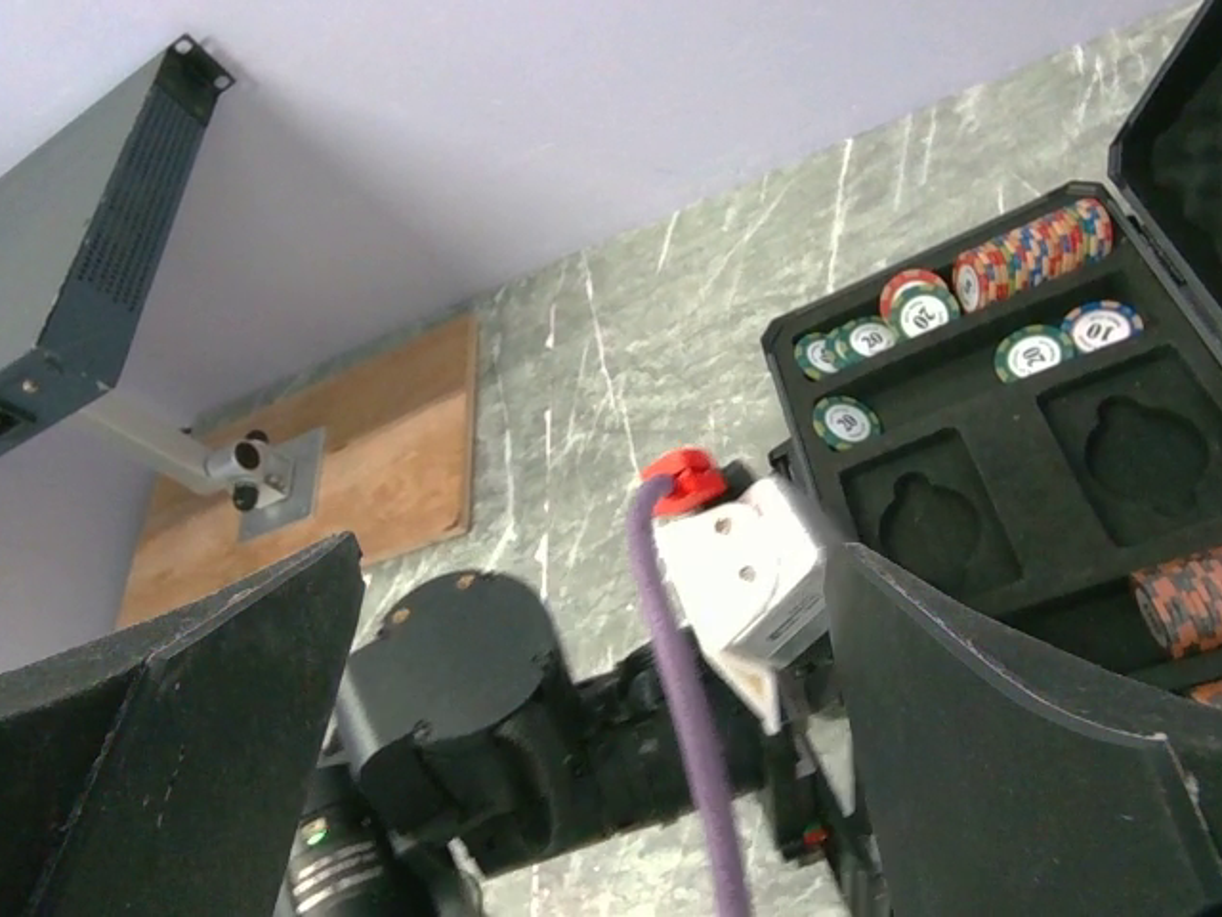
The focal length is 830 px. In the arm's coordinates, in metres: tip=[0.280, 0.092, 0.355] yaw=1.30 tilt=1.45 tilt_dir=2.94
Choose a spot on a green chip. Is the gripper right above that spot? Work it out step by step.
Green chip: at (1035, 348)
Where the gripper would land: (974, 819)
Error right in the picture ≈ 0.091 m
Error up in the picture ≈ 0.227 m
Picture right, in the arm's axes = (cos(yaw), sin(yaw)) = (cos(1.30), sin(1.30)) = (0.267, 0.964)
Picture up, in the arm's axes = (-sin(yaw), cos(yaw)) = (-0.964, 0.267)
Move = error right × picture right + error up × picture up = 0.091 × (0.267, 0.964) + 0.227 × (-0.964, 0.267) = (-0.195, 0.148) m
New position = tip + move = (0.280, 0.092) + (-0.195, 0.148) = (0.085, 0.240) m
Length of the move = √((-0.195)² + 0.148²) = 0.245 m
Lined up (within 0.02 m)? 0.245 ≥ 0.02, so no
